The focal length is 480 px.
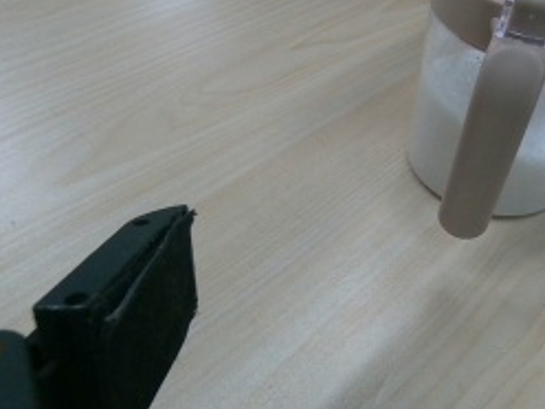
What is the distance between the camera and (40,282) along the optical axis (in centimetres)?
19.0

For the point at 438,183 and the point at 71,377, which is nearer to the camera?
the point at 71,377

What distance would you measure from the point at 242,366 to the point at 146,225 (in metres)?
0.09

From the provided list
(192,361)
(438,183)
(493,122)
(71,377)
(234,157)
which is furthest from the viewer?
(234,157)

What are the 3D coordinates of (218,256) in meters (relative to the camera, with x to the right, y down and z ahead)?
(-0.020, 0.020, 0.194)

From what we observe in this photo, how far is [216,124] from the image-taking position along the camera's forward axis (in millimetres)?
252

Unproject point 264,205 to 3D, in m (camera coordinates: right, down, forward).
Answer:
(-0.003, 0.000, 0.211)

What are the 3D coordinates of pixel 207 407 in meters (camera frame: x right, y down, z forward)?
(-0.019, 0.063, 0.153)

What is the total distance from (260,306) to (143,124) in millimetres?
126

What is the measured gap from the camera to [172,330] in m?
0.09

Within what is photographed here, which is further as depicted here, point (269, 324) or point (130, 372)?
point (269, 324)

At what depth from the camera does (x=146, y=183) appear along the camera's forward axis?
0.22m

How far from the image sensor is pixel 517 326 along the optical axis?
0.533 feet

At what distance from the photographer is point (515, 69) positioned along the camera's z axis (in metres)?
0.12

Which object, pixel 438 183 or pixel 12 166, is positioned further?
pixel 12 166

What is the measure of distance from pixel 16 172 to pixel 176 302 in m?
0.17

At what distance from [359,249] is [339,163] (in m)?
0.05

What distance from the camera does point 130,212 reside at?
21.2cm

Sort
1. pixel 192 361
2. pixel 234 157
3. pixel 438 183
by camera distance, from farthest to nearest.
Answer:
pixel 234 157, pixel 438 183, pixel 192 361

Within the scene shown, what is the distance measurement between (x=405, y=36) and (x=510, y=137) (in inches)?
7.95

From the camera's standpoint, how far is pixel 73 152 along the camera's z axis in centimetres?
24.0

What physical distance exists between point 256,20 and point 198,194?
168mm

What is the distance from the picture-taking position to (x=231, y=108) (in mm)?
261
